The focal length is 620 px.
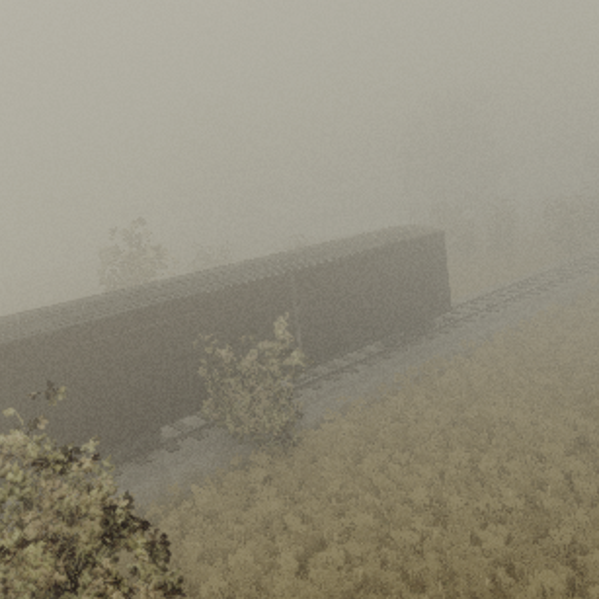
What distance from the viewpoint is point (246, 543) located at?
1672 cm

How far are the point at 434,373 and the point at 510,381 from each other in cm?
289

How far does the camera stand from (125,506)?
9846mm

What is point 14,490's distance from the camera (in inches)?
327

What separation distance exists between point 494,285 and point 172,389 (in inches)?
982

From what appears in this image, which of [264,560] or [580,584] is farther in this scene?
[264,560]

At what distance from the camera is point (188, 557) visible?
1546cm

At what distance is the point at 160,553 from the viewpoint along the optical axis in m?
10.4

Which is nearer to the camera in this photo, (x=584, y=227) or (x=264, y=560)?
(x=264, y=560)

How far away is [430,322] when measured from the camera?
29.2 m

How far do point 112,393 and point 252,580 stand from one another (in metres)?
6.40

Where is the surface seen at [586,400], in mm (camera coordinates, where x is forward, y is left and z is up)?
(22445, -9455, -3113)

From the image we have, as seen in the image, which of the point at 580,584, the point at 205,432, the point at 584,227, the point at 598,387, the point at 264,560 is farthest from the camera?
the point at 584,227

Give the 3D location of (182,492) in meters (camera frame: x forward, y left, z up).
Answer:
(19.00, 3.37, -5.26)

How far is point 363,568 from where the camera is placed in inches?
585

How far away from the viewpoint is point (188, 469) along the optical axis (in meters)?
19.9

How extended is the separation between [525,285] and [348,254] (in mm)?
17178

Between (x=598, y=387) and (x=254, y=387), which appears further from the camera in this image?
(x=598, y=387)

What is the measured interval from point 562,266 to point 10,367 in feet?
114

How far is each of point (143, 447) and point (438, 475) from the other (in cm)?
859

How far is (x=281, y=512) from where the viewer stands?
17.8 m

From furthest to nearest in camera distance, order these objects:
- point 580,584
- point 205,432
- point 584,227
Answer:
point 584,227, point 205,432, point 580,584
